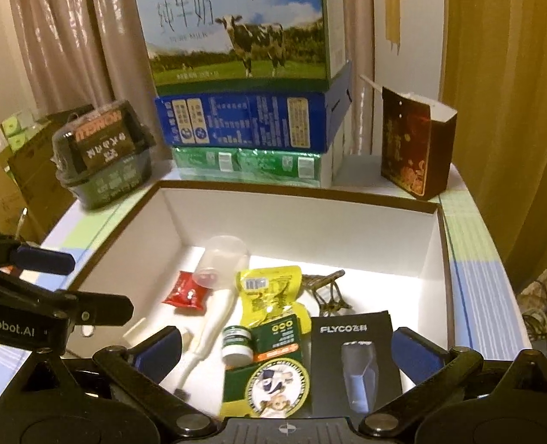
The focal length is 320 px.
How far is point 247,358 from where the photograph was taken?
28.8cm

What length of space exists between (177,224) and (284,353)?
0.238 metres

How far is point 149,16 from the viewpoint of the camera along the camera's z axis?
1.214 feet

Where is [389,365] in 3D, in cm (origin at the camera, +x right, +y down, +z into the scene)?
(10.1, 12.5, 24.9)

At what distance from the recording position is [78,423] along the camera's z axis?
46 mm

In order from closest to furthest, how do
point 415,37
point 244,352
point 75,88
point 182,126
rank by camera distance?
point 244,352, point 182,126, point 415,37, point 75,88

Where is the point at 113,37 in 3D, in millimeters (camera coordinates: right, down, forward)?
(-729, -855, 1158)

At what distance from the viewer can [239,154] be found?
48.0cm

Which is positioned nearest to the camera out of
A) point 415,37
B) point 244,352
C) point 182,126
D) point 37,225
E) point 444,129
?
point 244,352

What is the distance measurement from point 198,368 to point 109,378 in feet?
0.890

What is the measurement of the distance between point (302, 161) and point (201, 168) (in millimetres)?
176

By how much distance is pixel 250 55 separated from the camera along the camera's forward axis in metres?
0.373

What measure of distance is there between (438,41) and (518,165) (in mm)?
325

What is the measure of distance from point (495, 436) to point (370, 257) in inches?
13.21

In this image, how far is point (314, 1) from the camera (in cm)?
29.7

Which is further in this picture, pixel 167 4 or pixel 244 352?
pixel 167 4

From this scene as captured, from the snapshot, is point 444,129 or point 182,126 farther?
point 182,126

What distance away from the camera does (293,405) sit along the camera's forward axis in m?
0.246

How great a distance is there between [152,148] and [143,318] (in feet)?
1.204

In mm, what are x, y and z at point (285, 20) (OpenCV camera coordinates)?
(12, -238, 326)

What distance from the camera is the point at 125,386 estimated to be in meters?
0.064

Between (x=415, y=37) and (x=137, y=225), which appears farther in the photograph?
(x=415, y=37)

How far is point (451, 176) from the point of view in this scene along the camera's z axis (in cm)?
52.8
